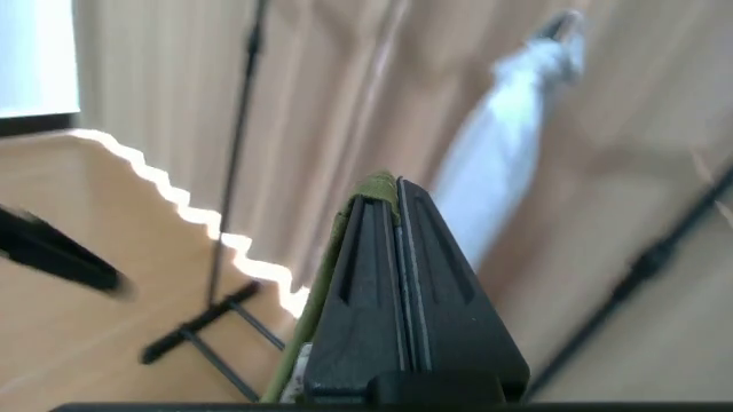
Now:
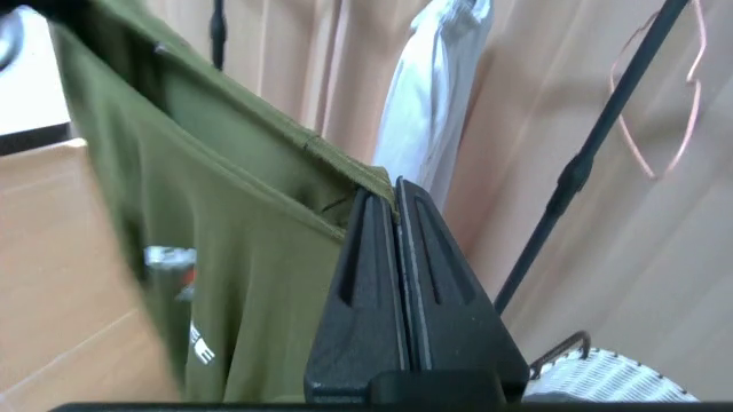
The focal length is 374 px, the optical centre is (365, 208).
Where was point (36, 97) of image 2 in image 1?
[45, 82]
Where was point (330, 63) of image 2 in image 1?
[366, 90]
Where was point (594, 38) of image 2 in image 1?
[665, 103]
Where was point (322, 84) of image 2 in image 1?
[353, 110]
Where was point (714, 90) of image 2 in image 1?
out of view
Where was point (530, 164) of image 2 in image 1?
[572, 226]
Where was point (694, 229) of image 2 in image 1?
out of view
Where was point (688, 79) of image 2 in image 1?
out of view
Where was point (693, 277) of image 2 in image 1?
out of view
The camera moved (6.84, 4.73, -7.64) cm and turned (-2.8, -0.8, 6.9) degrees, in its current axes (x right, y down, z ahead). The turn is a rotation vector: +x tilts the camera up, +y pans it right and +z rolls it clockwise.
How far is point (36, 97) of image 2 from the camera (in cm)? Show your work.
In image 1: (45, 82)
Lens distortion: too large to triangulate
Estimated depth: about 162.1 cm
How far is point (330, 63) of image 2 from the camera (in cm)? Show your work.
In image 1: (366, 90)
Lens distortion: small
Corrected for the turn = (366, 90) rotated by (2.8, 0.8, -6.9) degrees = (356, 70)
Parallax in x = 356 - 330 = 26 px
Pixels from centre = 356 - 365 = -9 px
Depth = (focal length * move right - pixels from centre * move ahead) / parallax = (374 * 6.84 - (-9) * (-7.64)) / 26 = (2558.16 - 68.76) / 26 = 2489.4 / 26 = 95.7 cm
